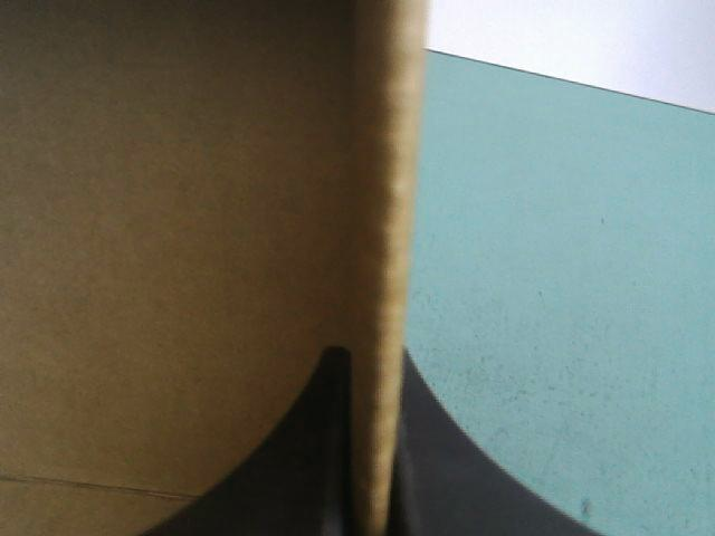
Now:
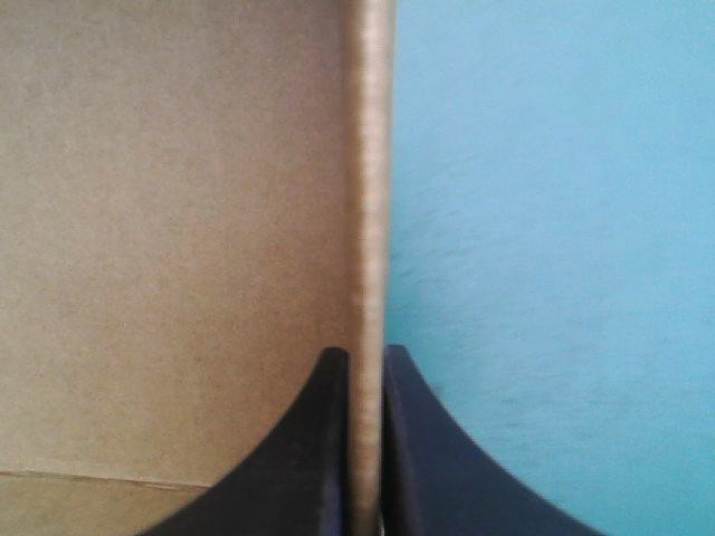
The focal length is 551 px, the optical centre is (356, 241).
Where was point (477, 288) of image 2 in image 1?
[614, 435]
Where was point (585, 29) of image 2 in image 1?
[699, 265]
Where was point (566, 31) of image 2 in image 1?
[686, 263]
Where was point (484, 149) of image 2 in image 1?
[625, 329]
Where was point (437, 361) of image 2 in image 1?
[579, 488]
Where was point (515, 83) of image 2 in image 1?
[650, 288]
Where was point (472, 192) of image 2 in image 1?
[614, 359]
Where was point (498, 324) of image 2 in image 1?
[629, 468]
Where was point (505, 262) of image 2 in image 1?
[636, 419]
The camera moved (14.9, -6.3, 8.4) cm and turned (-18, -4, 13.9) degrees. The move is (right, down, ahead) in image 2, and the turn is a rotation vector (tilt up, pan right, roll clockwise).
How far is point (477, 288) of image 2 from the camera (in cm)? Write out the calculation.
Same point in image 1: (614, 435)
Lens distortion: small
With the camera's turn undone = (614, 435) rotated by (18, 4, -13.9) degrees = (669, 189)
Parallax in x = 669 - 477 = 192 px
Pixels from centre = 669 - 356 = 313 px
Depth = (focal length × move right - pixels from centre × move ahead) / parallax = (551 × 14.9 - 313 × 8.4) / 192 = (8209.9 - 2629.2) / 192 = 5580.7 / 192 = 29.1 cm
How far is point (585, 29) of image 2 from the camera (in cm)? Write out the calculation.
Same point in image 1: (699, 265)
Lens distortion: small
With the camera's turn undone = (699, 265) rotated by (18, 4, -13.9) degrees = (752, -14)
Parallax in x = 752 - 585 = 167 px
Pixels from centre = 752 - 356 = 396 px
Depth = (focal length × move right - pixels from centre × move ahead) / parallax = (551 × 14.9 - 396 × 8.4) / 167 = (8209.9 - 3326.4) / 167 = 4883.5 / 167 = 29.2 cm
